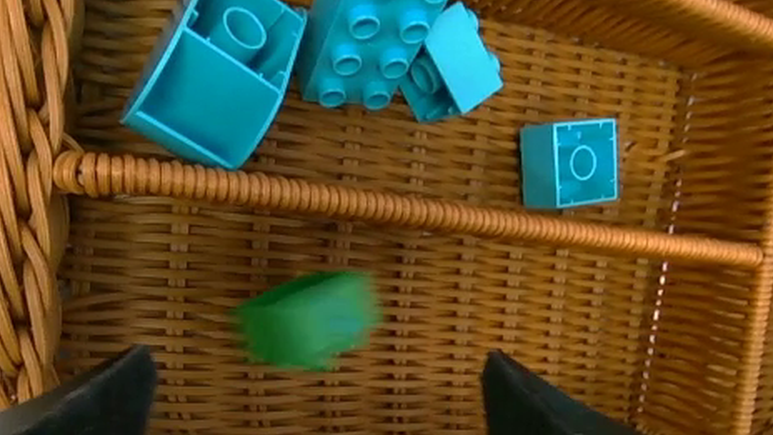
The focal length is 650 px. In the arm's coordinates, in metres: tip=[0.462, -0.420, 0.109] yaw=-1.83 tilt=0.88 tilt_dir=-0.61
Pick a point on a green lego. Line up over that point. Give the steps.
Green lego: pixel (307, 319)
Going straight down, the gripper lands at: (245, 323)
Offset right in the picture: about 0.014 m
Offset up in the picture: about 0.004 m
Picture right, in the arm's axes = (cos(yaw), sin(yaw)) = (cos(-1.83), sin(-1.83)) = (-0.256, -0.967)
Picture up, in the arm's axes = (-sin(yaw), cos(yaw)) = (0.967, -0.256)
Move = offset right * picture right + offset up * picture up = 0.014 * (-0.256, -0.967) + 0.004 * (0.967, -0.256) = (0.000, -0.015) m
New position = tip + move = (0.462, -0.420) + (0.000, -0.015) = (0.462, -0.435) m
Distance to move = sqrt(0.000^2 + (-0.015)^2) = 0.015 m
Lined up before moving (within 0.02 m)? 0.015 < 0.02, so yes
